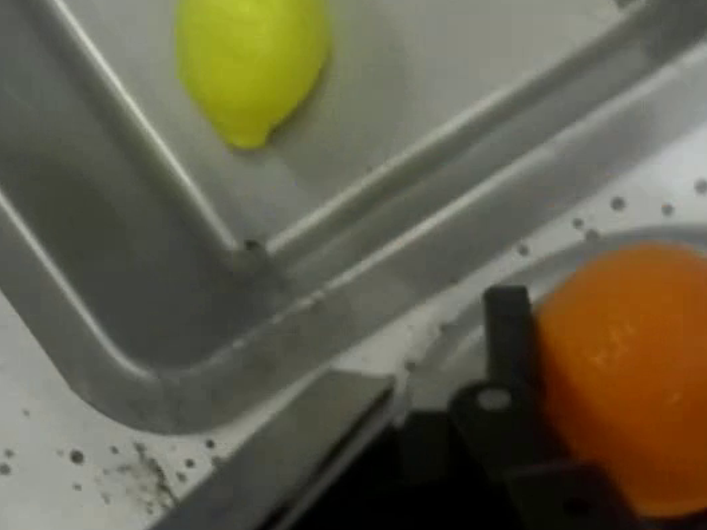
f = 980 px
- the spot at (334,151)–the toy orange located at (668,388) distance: 150 mm
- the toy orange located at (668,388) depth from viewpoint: 141 mm
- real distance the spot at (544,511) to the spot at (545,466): 8 mm
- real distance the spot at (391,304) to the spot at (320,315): 17 mm
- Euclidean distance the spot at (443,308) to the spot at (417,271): 11 mm
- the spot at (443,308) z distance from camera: 227 mm
